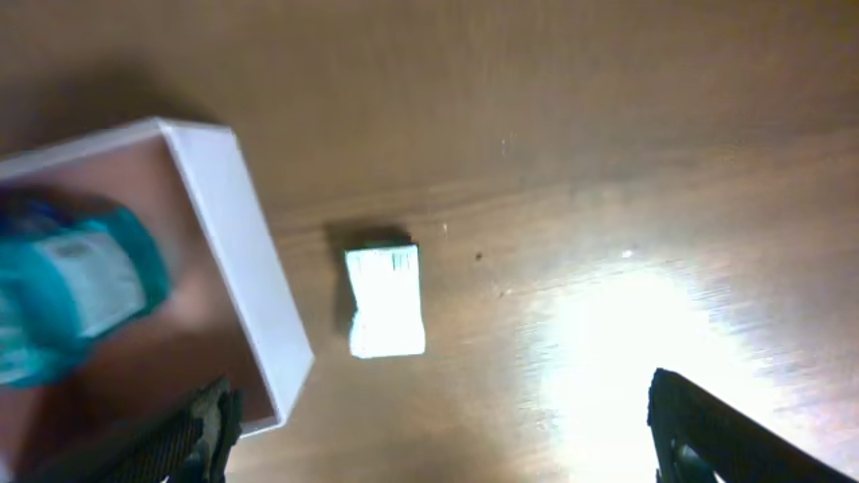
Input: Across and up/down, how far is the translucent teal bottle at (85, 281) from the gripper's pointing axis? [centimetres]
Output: left by 20.3 centimetres, down by 5.7 centimetres
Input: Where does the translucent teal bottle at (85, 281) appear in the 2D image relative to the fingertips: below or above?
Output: above
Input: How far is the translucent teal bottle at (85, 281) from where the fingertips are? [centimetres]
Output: 25.8 centimetres
